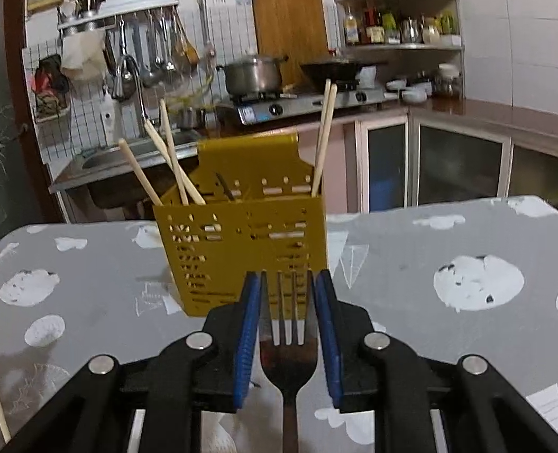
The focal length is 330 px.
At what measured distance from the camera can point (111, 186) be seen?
41.58 inches

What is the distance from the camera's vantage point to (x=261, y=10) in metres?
1.439

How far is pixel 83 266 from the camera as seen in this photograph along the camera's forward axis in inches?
16.89

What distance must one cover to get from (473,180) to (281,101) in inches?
34.41

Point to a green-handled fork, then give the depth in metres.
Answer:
(289, 360), 0.104 metres

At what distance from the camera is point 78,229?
1.777ft

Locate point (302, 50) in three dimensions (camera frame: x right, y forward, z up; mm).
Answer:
(127, 1616, 971)

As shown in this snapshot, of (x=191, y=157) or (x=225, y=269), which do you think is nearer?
(x=225, y=269)

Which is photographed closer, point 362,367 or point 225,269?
point 362,367

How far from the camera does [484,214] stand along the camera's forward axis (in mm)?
424

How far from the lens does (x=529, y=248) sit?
33.6cm

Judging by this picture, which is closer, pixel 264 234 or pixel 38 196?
pixel 264 234

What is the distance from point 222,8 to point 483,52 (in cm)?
145.2

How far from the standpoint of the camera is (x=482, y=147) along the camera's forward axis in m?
1.091

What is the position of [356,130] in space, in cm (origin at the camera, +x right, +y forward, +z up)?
(32.7, 130.8, 40.1)

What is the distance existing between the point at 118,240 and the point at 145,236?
5.1 cm

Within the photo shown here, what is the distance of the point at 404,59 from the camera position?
1810mm

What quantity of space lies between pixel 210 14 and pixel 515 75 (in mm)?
1637
